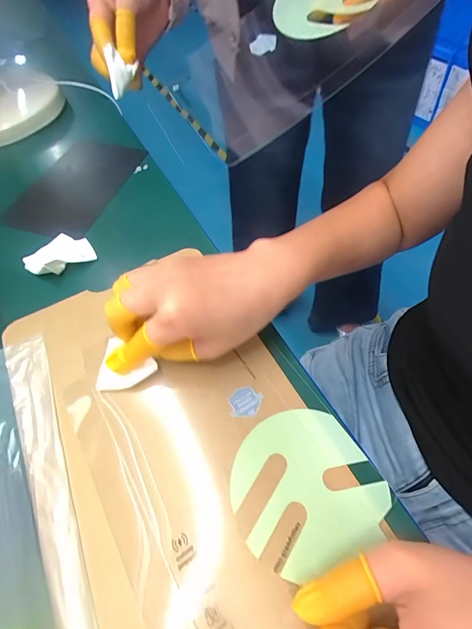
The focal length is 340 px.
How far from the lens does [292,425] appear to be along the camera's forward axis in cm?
23.2

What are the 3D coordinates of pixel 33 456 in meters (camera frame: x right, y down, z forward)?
(-0.139, 0.097, 0.229)

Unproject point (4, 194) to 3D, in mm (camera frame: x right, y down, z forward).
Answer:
(-388, -201, 561)

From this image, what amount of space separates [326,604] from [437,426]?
16.7 centimetres

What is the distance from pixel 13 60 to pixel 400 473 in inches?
26.87

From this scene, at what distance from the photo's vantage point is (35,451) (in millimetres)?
230

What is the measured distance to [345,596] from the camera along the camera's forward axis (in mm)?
162

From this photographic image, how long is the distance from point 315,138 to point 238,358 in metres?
0.57

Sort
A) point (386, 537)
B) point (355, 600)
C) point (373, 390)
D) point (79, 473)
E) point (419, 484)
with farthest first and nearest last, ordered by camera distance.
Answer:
point (373, 390) → point (419, 484) → point (79, 473) → point (386, 537) → point (355, 600)

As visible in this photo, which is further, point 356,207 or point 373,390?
point 373,390

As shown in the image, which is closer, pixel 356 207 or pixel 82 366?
pixel 82 366

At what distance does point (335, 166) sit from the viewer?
68.9 cm

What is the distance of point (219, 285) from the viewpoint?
8.56 inches

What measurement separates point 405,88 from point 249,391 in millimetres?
610

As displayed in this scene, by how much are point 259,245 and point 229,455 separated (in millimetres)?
151

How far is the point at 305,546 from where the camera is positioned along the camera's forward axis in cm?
19.3

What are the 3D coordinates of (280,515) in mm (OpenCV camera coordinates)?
(27, 122, 204)

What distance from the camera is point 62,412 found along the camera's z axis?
0.24 meters

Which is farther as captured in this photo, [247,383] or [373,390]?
[373,390]

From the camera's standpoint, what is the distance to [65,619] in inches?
7.18

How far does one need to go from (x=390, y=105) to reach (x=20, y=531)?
0.75 meters

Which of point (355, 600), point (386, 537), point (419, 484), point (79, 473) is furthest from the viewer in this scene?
point (419, 484)

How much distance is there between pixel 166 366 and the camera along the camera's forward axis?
24.6 centimetres
